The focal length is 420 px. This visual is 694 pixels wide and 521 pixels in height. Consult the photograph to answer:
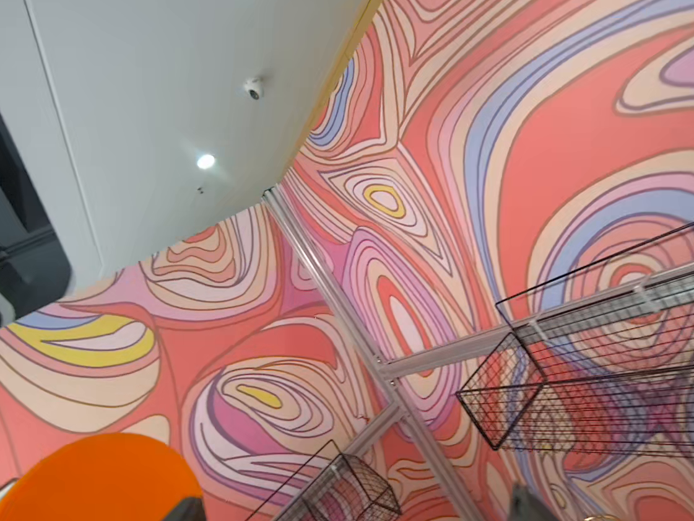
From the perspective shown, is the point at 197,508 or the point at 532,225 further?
the point at 532,225

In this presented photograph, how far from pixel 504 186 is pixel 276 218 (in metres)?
0.587

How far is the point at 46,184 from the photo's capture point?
2306 mm

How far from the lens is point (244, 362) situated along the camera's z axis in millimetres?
876

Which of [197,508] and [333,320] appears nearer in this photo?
[197,508]

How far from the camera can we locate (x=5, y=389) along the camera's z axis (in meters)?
0.696

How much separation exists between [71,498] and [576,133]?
1.828 feet

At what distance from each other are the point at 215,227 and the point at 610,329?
78.3cm

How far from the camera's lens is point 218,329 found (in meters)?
0.878

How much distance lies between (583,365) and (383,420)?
47.6cm

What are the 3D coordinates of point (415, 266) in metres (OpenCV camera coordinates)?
(0.130, 0.012, 0.790)

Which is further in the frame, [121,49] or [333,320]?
[121,49]

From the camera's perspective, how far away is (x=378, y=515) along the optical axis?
873 mm

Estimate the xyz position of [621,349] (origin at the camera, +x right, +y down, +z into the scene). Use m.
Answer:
(0.370, 0.113, 0.552)

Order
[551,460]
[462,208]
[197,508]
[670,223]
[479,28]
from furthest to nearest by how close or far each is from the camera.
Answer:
[551,460]
[462,208]
[479,28]
[670,223]
[197,508]

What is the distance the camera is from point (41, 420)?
27.65 inches

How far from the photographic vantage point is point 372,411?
960 millimetres

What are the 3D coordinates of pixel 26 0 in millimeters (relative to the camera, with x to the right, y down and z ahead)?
(-1129, -857, 1510)

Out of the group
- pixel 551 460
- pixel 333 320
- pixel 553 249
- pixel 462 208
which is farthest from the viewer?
pixel 333 320

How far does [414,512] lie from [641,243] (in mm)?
730

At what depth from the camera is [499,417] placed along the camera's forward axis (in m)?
0.781

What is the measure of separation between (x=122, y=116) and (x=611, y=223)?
2.369 metres

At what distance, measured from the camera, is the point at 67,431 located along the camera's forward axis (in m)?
0.711
